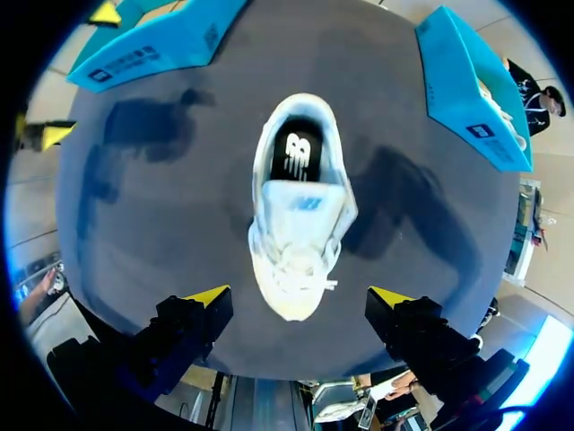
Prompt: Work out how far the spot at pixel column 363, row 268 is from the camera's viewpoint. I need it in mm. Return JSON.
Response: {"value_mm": 301}

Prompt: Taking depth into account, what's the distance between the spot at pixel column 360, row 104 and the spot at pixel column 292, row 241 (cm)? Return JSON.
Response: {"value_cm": 24.2}

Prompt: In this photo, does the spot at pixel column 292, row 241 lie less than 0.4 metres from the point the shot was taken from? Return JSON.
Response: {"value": true}

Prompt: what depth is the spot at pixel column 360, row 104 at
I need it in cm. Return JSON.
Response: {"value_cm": 25.0}

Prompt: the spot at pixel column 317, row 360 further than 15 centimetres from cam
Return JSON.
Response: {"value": true}

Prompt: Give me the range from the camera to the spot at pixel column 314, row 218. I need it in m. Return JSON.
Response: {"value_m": 0.161}

